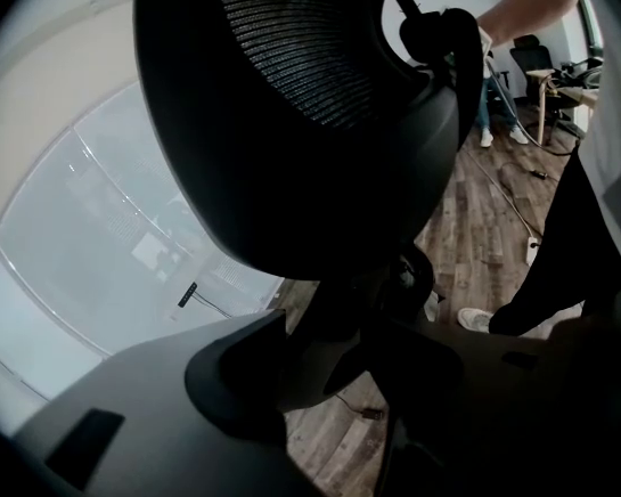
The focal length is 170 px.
the spot at 235,301 camera depth = 155 centimeters
lens-to-spot at 197,309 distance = 131 centimeters
the spot at 468,266 vs the spot at 433,253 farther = the spot at 433,253
distance camera to the spot at 484,202 = 93 centimeters
the spot at 471,230 depth estimate = 92 centimeters
the spot at 225,311 distance from viewpoint = 146 centimeters
